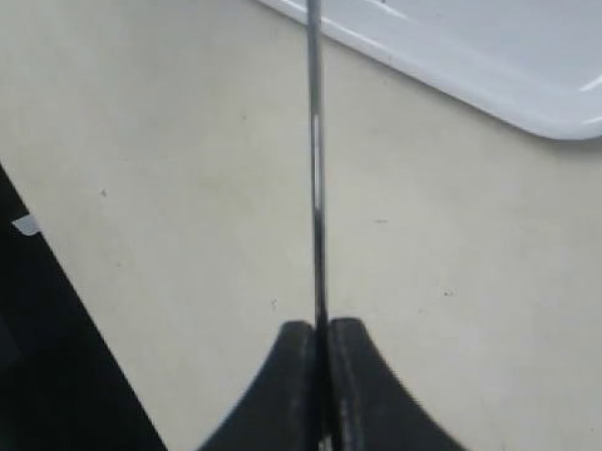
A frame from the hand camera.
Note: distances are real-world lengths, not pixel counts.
Prompt: How distant is the spot at column 454, row 172 from the spot at column 459, row 298? A rough figure will do.
Response: approx. 5 centimetres

Prompt: The spot at column 596, row 95 from the spot at column 439, row 13, distance? A rough figure will do.
Response: approx. 7 centimetres

Prompt: Tell me the distance from the viewpoint to the spot at column 519, row 24. A rough figure will do.
Response: approx. 23 centimetres

Prompt: Depth-wise, which is further back, the spot at column 459, row 298 or the spot at column 596, row 95?
Response: the spot at column 459, row 298

